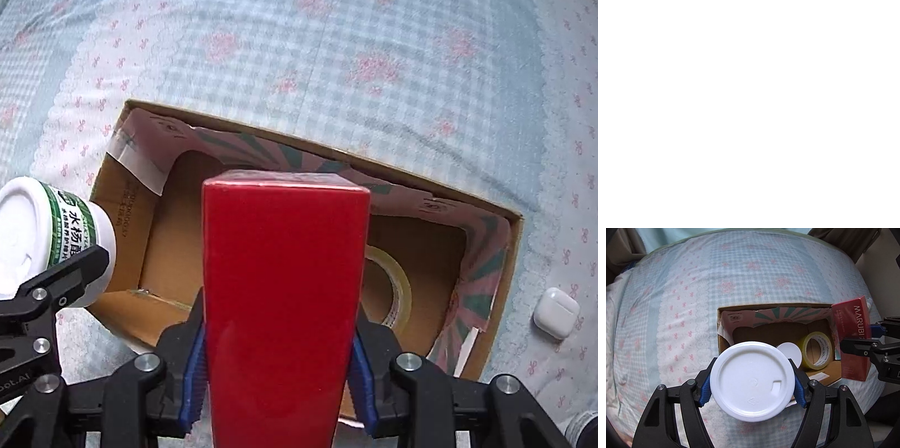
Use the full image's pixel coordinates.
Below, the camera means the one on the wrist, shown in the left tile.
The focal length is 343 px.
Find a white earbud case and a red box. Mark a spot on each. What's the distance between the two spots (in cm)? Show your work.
White earbud case: pixel (554, 311), depth ≈ 24.2 cm
Red box: pixel (282, 314), depth ≈ 8.6 cm
Offset in the image plane ≈ 28.5 cm
Depth offset = 24.2 − 8.6 = 15.6 cm
Total distance = √(offset in the image plane² + depth offset²) = √(28.5² + 15.6²) = 32.5 cm
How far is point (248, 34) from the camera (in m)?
0.35
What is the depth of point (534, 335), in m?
0.26
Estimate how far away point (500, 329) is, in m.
0.27
